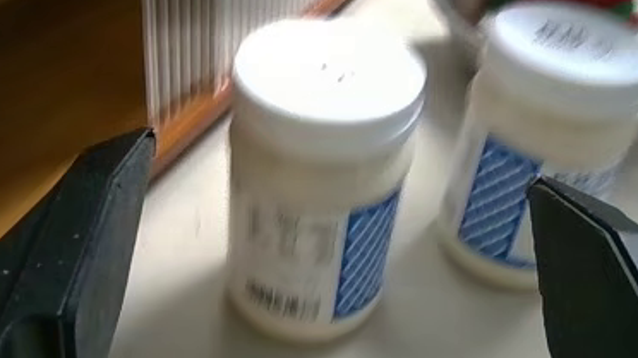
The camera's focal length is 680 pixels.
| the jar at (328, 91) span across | 5 cm |
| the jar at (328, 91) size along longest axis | 11 cm |
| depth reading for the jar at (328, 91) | 20 cm |
